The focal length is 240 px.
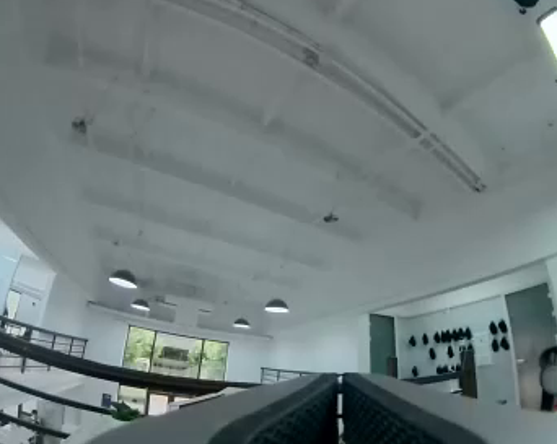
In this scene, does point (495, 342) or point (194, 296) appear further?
point (194, 296)

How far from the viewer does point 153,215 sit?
481.6cm

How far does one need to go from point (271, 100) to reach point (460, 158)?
2325 mm

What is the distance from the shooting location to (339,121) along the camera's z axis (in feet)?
8.87

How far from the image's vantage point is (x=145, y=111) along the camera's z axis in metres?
2.99

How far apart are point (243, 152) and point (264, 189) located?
800 mm

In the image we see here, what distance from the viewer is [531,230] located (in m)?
2.02

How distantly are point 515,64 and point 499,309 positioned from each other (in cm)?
428.6

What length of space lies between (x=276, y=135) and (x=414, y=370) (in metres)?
5.69

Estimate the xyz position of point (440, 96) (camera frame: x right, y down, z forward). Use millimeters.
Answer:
(1580, -1349, 2048)

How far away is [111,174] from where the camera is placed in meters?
4.03

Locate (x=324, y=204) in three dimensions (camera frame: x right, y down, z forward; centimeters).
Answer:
(77.3, -31.1, 410.8)

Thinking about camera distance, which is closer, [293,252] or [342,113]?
[342,113]

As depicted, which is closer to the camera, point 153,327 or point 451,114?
point 451,114

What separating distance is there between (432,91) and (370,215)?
8.083ft

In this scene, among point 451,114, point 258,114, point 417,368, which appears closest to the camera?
point 451,114

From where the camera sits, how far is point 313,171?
11.272 feet

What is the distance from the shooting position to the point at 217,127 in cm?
310.9

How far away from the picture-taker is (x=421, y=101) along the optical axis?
202.3 cm

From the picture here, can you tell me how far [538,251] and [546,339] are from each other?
2270 millimetres

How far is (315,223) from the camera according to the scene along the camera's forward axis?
4.50m

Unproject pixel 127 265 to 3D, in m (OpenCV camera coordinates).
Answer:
(-4.206, 1.121, 6.516)

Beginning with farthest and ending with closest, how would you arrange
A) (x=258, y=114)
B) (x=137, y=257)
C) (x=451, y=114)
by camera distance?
1. (x=137, y=257)
2. (x=258, y=114)
3. (x=451, y=114)
